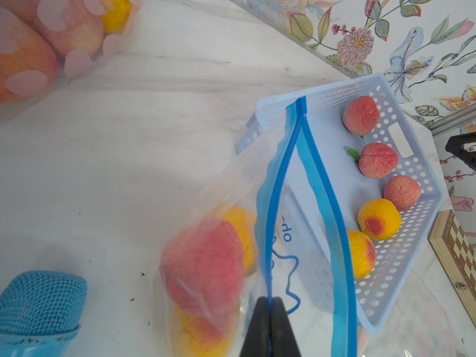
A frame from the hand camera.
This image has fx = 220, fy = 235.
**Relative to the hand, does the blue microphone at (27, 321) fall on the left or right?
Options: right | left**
left

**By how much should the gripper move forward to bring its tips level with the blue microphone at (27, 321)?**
17 mm

